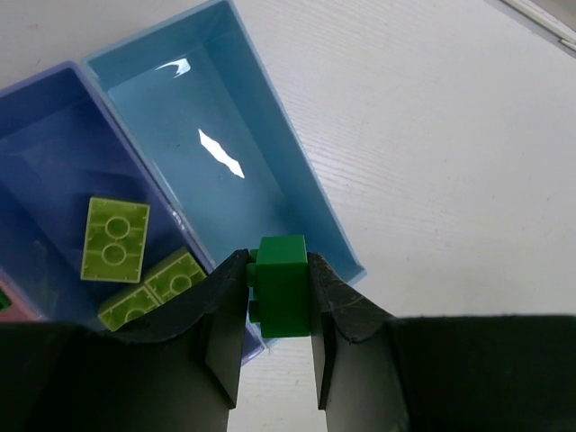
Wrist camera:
The camera sees the small dark green lego at <276, 274> at a depth of 5 inches.
The estimate for the length of the green brick at <117, 225> is 2 inches.
